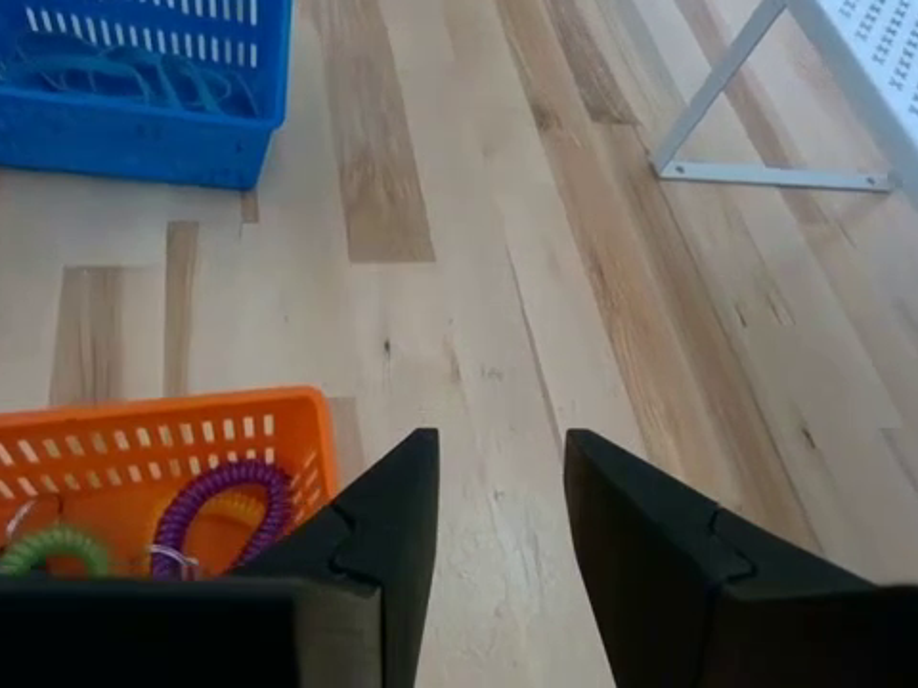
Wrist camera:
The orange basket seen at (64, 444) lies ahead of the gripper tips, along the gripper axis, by 3.3 in.
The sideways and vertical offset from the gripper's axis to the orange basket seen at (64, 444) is 5.4 in left and 1.8 in down.
